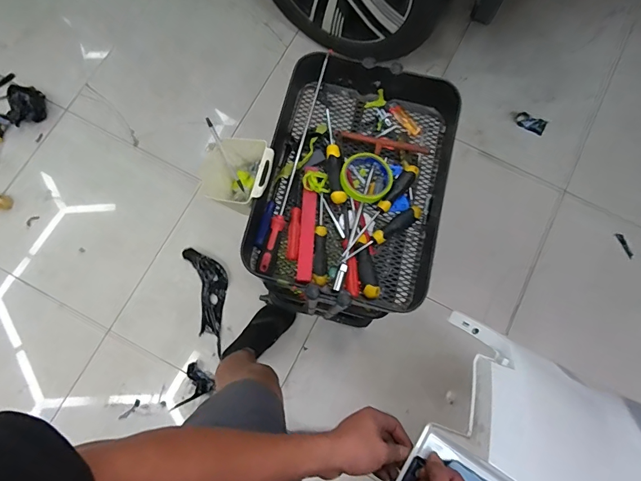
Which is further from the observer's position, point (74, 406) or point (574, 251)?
point (574, 251)

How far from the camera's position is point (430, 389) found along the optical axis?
3.940 feet

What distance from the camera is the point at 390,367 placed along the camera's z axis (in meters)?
1.262

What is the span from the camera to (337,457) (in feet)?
1.510

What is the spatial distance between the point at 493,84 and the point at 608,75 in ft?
1.753

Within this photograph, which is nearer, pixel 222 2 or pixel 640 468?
pixel 640 468

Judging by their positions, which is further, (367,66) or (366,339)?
(366,339)

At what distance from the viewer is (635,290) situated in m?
1.510

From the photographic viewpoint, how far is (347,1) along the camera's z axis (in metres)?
1.381

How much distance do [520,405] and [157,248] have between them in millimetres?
1207

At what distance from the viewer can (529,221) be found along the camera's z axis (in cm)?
135.0

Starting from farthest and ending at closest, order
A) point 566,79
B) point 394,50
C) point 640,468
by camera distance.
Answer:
point 566,79 → point 394,50 → point 640,468

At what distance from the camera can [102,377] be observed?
1344 millimetres

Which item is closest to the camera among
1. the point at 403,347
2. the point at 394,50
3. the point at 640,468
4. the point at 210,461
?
the point at 210,461

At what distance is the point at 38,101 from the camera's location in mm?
1514

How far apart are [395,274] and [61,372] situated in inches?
50.12

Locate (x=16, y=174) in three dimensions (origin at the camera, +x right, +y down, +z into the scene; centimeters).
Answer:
(-113.4, -24.5, 149.2)

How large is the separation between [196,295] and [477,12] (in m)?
1.278

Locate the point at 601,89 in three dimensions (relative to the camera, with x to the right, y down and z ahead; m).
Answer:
(1.136, -0.609, 1.615)

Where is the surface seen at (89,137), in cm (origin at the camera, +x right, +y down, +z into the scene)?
(-89.0, -39.6, 154.0)

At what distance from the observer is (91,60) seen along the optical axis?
63.05 inches

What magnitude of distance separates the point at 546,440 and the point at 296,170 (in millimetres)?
656

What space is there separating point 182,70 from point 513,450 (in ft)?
5.489
